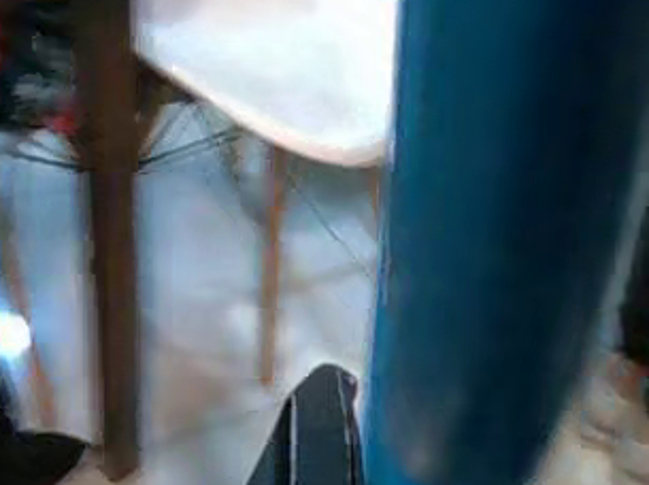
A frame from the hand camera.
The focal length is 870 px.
Seen from the camera, of pixel column 130, row 430 and pixel column 554, row 277 the further one is pixel column 130, row 430.
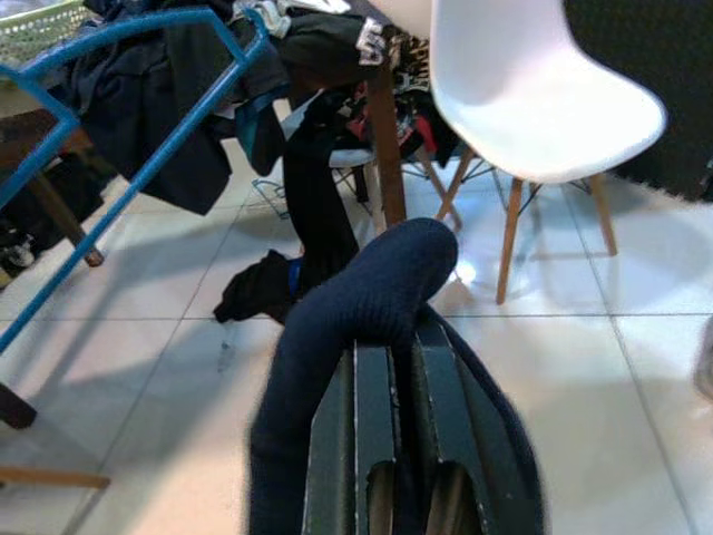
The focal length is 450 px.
Seen from the camera, of pixel column 646, row 438 and pixel column 30, row 431 the further one is pixel column 30, row 431.
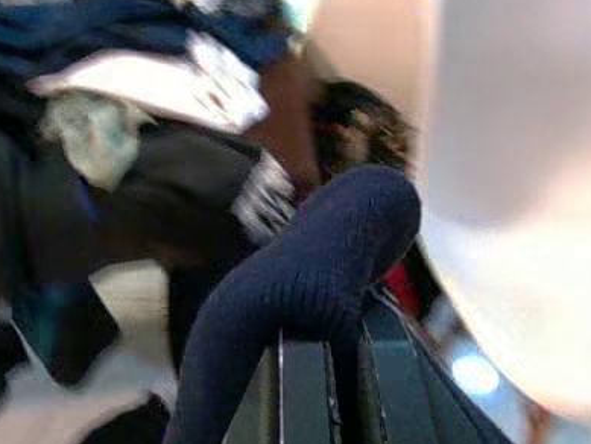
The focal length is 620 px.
Seen from the camera, of pixel column 254, row 78 and pixel column 99, row 161 the further one is pixel column 254, row 78.
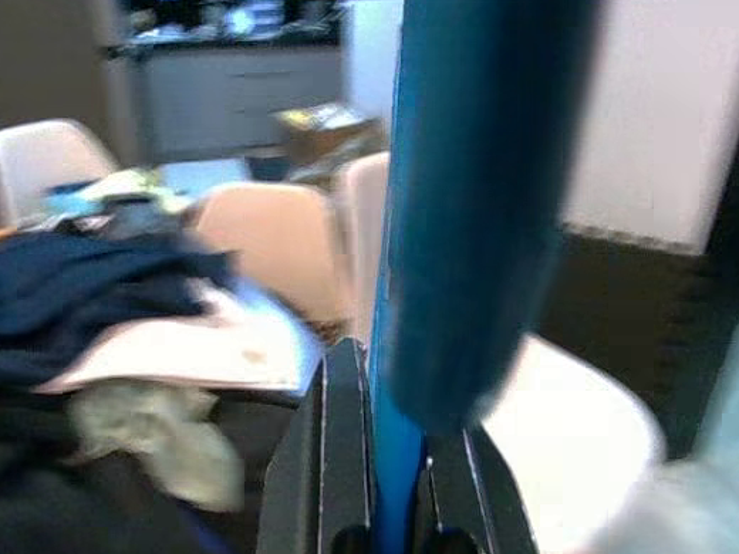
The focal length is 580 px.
Seen from the camera, of pixel column 145, row 306 and pixel column 350, row 409 the further one is pixel column 145, row 306.
